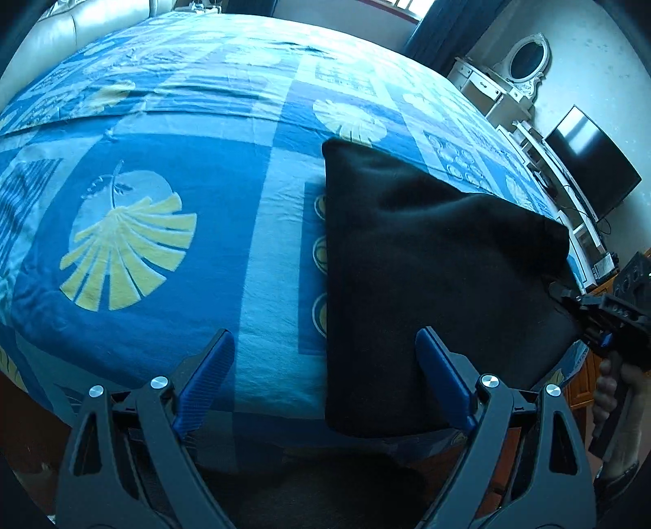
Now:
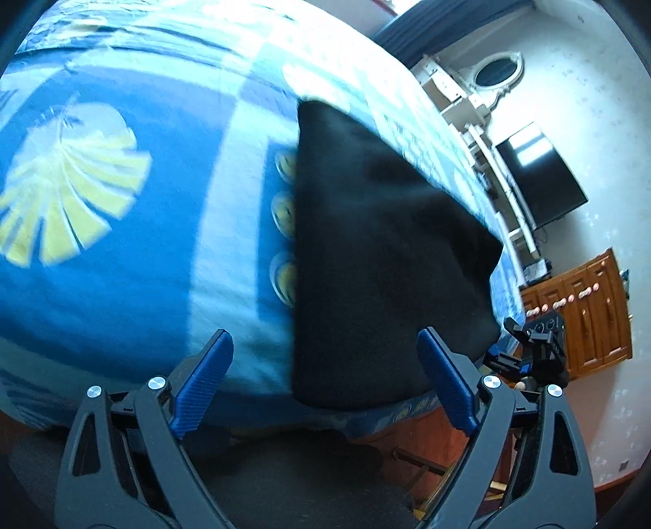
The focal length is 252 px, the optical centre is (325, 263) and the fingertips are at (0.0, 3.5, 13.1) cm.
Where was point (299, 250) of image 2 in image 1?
[328, 284]
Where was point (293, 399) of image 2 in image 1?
[325, 424]
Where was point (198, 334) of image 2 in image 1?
[245, 367]
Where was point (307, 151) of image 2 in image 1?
[330, 190]
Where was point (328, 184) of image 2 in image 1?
[352, 218]
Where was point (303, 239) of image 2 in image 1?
[331, 273]
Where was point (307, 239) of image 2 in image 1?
[333, 272]
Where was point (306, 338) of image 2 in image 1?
[335, 365]
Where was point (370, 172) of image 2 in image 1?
[395, 198]
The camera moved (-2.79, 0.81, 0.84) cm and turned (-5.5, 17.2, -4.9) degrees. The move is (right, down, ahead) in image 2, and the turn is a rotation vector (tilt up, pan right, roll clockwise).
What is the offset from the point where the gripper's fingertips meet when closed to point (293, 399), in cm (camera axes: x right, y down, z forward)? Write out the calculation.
In image 1: (325, 424)
Lens distortion: too large to triangulate
Estimated depth ≈ 14.2 cm
Right of the camera ≈ -2.0 cm
Down from the camera ≈ 8.6 cm
Offset = (right, down, depth) - fingertips = (-2.0, 8.6, 14.2) - (0.0, 3.5, 13.1) = (-2.0, 5.1, 1.1) cm
Between the fingers? no
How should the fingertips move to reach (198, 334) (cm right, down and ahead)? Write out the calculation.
In image 1: (245, 367)
Lens distortion: too large to triangulate
Estimated depth ≈ 11.5 cm
Right of the camera ≈ -6.5 cm
Down from the camera ≈ 3.6 cm
Offset = (right, down, depth) - fingertips = (-6.5, 3.6, 11.5) - (0.0, 3.5, 13.1) = (-6.5, 0.1, -1.6) cm
Between the fingers? no
